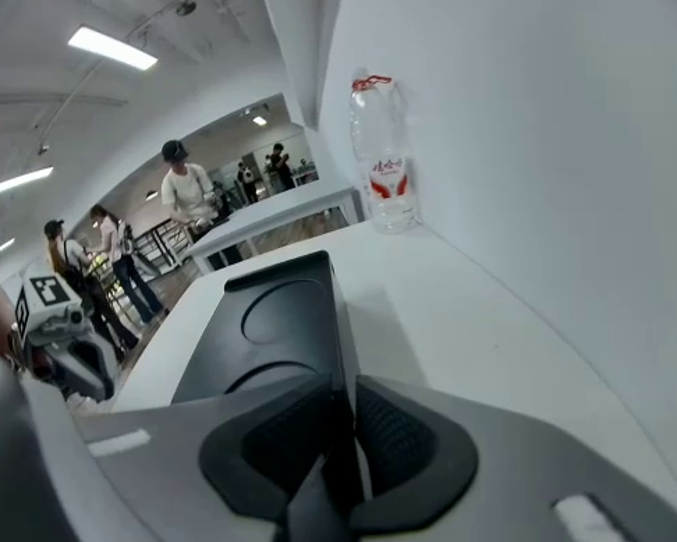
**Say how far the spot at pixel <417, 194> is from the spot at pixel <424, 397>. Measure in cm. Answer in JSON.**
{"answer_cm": 36.9}

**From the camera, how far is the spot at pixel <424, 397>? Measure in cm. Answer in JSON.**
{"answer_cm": 7.6}

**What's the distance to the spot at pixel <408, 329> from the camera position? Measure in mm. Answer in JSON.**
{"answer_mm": 212}

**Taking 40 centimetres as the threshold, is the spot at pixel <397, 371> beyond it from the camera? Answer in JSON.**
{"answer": false}

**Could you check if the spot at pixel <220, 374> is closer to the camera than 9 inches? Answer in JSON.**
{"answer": true}

